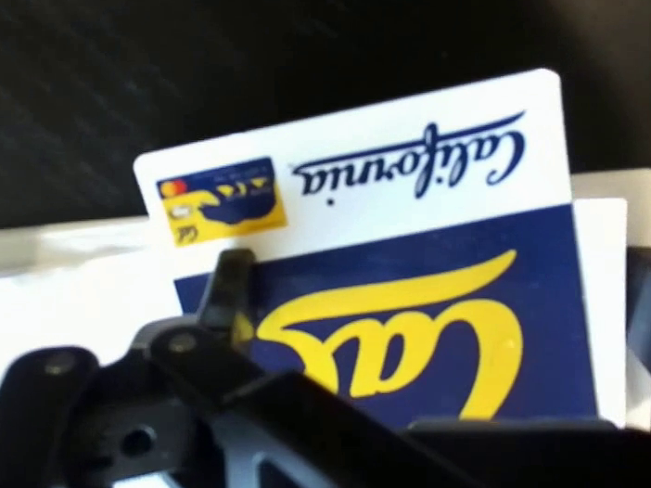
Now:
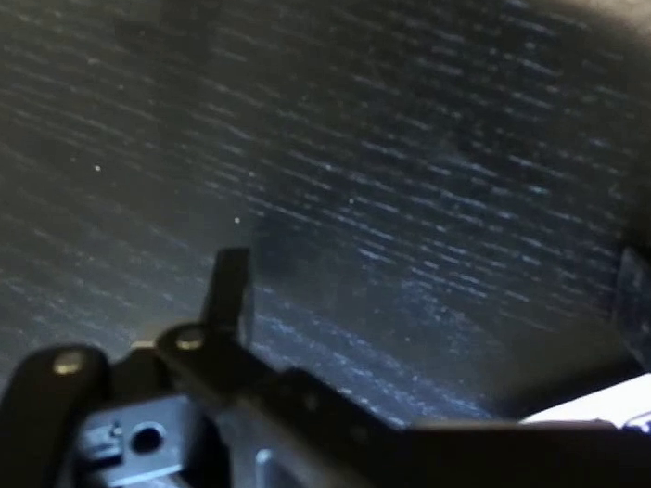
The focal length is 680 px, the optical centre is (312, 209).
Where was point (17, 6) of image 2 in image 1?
out of view
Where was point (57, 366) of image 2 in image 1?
on the gripper
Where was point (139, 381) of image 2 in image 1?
on the gripper
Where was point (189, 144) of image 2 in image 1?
out of view
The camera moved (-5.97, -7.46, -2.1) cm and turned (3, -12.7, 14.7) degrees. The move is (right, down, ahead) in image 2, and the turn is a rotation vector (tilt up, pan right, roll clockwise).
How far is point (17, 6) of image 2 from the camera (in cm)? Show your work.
In image 1: out of view, so can't triangulate
Estimated depth ≈ 16.2 cm
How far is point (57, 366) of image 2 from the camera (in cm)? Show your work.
In image 1: it moves with the camera, so can't triangulate
Estimated depth ≈ 10.5 cm
